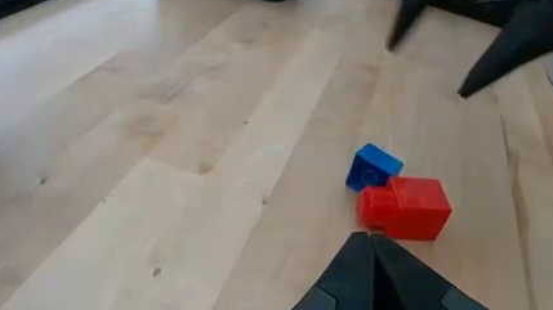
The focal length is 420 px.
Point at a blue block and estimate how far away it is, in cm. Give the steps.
Position in the image: (373, 167)
Opposite edges: (361, 189), (384, 151)
Size in pixels = √((384 - 361)² + (189 - 151)²) = 44 px
True size ≈ 3.3 cm
Depth = focal length × true size / size in pixels = 420 × 3.3 / 44 = 31.5 cm
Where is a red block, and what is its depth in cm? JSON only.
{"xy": [406, 207], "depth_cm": 27.0}
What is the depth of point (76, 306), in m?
0.207
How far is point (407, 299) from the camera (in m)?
0.069
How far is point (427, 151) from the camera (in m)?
0.375
